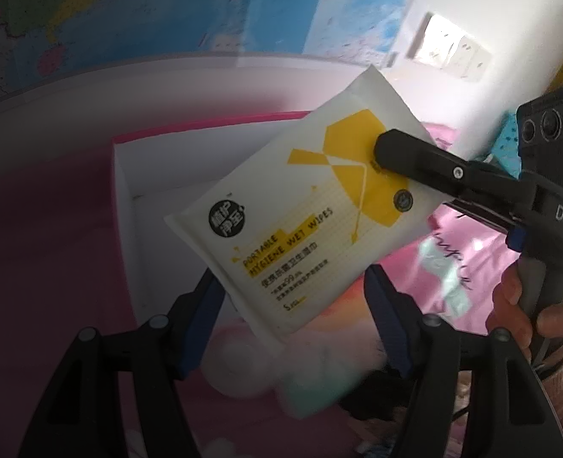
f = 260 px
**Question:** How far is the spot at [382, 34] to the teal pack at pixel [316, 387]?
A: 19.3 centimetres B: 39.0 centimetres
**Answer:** B

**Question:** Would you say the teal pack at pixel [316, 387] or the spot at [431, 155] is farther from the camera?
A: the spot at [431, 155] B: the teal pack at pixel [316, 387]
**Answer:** B

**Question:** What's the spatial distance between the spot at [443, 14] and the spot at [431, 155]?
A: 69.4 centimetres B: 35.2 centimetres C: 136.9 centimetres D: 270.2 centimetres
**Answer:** B

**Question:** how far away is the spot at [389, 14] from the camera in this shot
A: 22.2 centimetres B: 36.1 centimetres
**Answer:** A

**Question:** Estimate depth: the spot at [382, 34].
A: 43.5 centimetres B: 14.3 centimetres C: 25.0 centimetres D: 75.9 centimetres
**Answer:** C

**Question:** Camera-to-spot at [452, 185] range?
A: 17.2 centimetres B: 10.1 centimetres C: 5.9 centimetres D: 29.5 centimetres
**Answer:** B

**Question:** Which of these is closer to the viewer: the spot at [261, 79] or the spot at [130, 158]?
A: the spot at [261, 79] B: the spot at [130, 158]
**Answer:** B

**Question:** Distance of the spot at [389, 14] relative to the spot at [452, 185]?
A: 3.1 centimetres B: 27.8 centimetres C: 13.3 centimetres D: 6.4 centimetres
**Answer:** B

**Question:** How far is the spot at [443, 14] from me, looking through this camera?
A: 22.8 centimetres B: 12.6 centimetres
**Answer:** A

